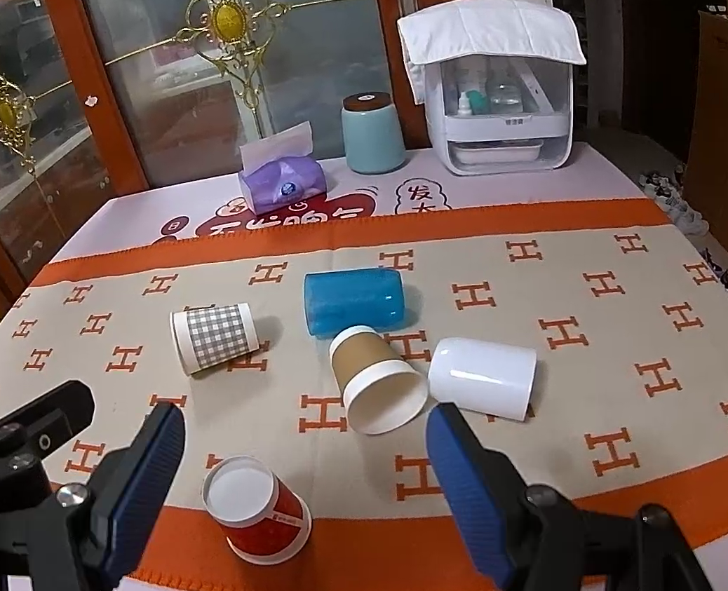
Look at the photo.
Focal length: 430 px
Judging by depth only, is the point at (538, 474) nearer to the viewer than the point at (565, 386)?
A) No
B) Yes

B

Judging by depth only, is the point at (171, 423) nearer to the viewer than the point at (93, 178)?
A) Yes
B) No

A

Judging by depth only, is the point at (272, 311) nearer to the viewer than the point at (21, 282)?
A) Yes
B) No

A

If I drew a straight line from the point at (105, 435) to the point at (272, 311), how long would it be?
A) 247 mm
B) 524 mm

A

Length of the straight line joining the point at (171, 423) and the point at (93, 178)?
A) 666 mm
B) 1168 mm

B

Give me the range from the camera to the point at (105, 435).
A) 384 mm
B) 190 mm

A

